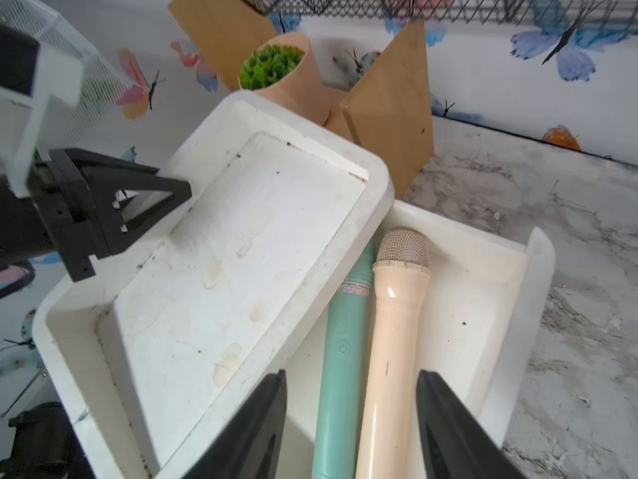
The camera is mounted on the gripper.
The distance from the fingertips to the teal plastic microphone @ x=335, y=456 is 13.5 centimetres.
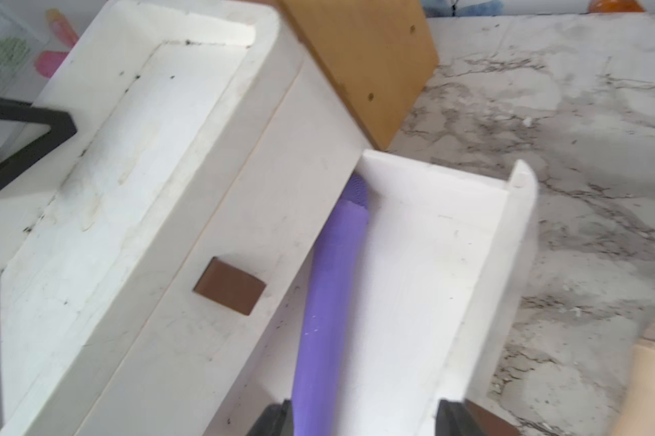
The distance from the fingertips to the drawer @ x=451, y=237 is 19.5 centimetres.
